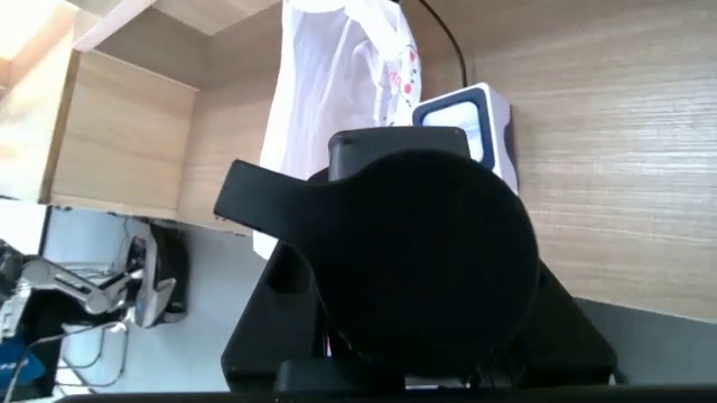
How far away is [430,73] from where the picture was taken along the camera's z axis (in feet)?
1.649

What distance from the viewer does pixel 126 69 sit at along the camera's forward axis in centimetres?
81.5

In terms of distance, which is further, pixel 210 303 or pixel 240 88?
pixel 210 303

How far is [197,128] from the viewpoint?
3.018 ft

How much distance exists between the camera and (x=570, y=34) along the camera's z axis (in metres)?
0.398

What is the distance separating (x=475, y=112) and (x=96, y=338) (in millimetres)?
3725

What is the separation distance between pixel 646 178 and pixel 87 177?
0.951 meters

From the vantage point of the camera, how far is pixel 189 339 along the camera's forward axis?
2187 millimetres

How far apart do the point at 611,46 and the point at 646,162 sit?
127mm

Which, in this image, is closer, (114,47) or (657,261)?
(657,261)

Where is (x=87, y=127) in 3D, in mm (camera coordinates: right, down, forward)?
(-573, -152, 777)

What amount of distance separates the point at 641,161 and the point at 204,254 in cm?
230.9

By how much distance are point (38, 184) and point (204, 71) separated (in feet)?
1.415

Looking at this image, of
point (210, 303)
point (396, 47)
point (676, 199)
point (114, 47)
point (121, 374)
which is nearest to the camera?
point (676, 199)

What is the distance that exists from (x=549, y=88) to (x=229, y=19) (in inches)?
29.01

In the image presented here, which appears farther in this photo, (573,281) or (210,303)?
(210,303)

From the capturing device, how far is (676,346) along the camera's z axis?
0.823 meters

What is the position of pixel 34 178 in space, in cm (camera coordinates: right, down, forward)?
(-65.3, -4.1, 73.8)

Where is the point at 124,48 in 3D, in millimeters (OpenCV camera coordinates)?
(-506, -327, 795)

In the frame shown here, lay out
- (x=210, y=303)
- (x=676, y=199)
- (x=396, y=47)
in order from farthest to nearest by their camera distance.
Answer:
(x=210, y=303) → (x=396, y=47) → (x=676, y=199)

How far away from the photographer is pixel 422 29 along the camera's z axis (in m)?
0.526

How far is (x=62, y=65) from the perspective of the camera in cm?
75.0

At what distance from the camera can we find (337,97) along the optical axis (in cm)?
53.6
